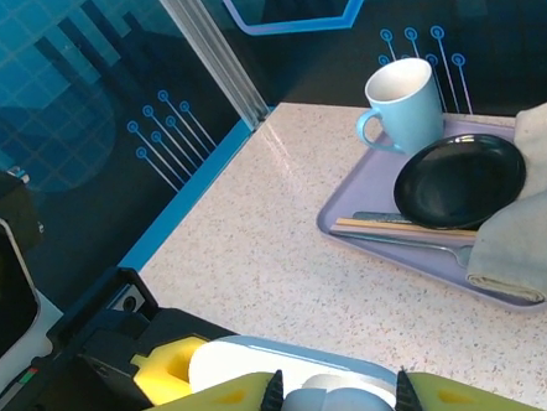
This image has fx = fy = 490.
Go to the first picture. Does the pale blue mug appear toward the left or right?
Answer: right
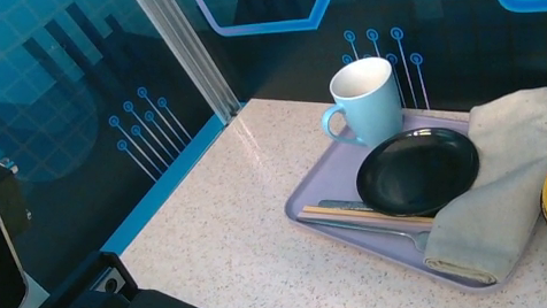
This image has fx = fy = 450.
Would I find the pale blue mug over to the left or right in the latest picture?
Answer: right
